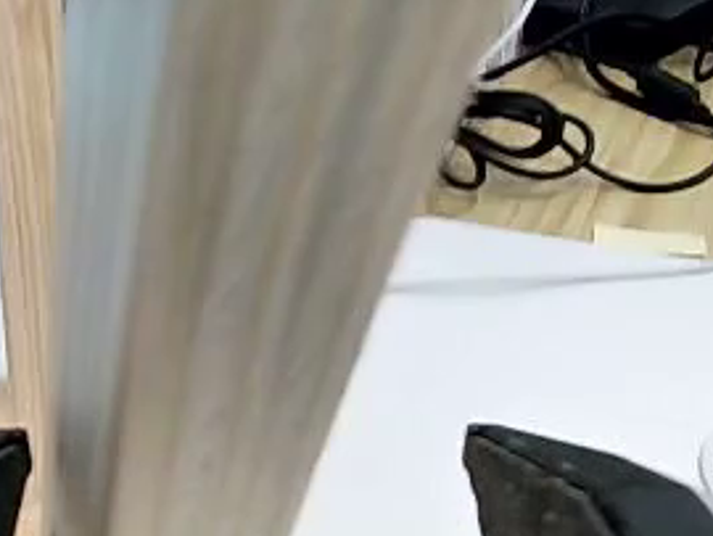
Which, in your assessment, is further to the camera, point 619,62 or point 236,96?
point 619,62

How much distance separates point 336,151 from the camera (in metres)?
0.062

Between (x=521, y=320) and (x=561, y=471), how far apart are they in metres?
0.275

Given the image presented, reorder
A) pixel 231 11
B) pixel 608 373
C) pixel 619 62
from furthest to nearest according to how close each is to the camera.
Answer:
pixel 619 62, pixel 608 373, pixel 231 11

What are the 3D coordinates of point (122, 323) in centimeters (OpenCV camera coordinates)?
(-1.9, 0.4, 6.5)

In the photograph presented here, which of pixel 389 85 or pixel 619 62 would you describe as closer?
pixel 389 85

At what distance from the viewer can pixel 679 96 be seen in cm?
52.8

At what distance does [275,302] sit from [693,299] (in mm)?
333

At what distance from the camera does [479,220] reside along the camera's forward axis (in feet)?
1.406

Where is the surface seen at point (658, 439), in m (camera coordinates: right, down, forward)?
(0.107, 0.062, 0.297)

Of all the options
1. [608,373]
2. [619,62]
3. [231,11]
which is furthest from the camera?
[619,62]

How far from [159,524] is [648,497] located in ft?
0.146

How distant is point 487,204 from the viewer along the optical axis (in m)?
0.440

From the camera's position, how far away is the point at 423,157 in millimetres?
65

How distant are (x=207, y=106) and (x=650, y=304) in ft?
1.082

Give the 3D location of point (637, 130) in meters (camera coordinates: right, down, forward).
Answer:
(0.160, -0.076, 0.514)

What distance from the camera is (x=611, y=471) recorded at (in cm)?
7.9

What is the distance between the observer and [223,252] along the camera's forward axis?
62mm

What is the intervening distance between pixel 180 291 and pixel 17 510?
0.140 feet

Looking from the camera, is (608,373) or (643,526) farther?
(608,373)

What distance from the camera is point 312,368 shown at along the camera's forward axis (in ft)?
0.225

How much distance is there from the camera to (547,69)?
0.578m
